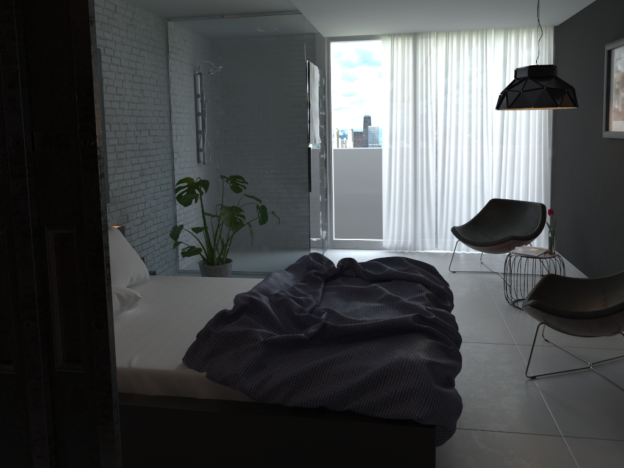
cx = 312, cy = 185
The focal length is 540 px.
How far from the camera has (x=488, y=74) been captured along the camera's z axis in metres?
5.94

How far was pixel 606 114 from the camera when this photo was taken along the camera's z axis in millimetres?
4228

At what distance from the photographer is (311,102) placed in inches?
210

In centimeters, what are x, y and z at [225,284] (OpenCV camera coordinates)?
(-57, 65, 355)

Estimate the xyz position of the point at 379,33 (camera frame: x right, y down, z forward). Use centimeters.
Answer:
(75, -169, 596)

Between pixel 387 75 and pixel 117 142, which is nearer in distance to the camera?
pixel 117 142

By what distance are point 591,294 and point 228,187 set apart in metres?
3.34

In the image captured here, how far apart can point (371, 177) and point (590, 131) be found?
2.46 meters

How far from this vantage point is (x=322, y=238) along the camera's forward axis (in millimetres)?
6099

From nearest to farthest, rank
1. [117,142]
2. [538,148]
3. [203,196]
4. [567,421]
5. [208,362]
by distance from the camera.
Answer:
[208,362] < [567,421] < [117,142] < [203,196] < [538,148]

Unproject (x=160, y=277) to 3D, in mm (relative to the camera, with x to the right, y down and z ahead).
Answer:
(-1058, 640, 3759)

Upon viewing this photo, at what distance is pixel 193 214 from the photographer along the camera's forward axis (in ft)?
18.0

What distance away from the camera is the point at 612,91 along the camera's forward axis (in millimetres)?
4149

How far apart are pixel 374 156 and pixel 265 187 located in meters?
1.62

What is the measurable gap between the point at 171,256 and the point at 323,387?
3612mm

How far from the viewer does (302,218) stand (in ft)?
17.4

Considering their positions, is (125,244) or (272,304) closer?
(272,304)

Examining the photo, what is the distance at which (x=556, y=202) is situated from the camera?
5.72 metres

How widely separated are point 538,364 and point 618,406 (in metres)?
0.54

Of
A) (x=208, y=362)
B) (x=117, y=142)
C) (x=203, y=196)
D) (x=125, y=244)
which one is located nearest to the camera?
(x=208, y=362)

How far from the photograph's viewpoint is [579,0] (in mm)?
4523

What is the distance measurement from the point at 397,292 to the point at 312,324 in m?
0.62

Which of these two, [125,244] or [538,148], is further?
[538,148]
